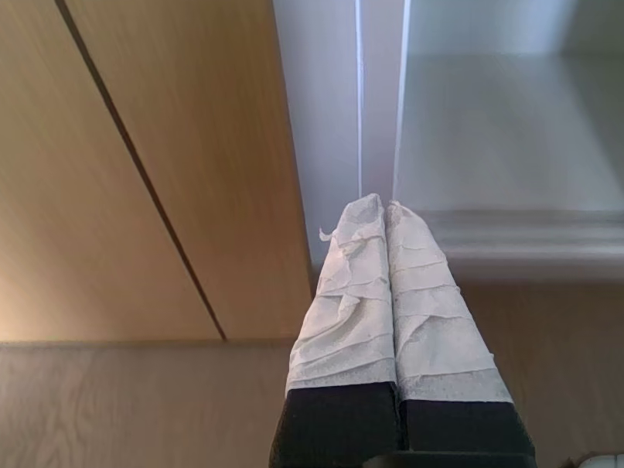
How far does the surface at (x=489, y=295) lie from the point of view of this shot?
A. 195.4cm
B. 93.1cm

B

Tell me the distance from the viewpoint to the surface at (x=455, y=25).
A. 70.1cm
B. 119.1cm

B

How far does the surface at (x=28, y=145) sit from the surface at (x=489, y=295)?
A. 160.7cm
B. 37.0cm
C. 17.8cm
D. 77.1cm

D

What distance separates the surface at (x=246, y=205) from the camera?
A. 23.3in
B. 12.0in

A

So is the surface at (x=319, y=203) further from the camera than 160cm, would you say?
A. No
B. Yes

A

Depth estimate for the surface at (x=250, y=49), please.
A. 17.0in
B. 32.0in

A

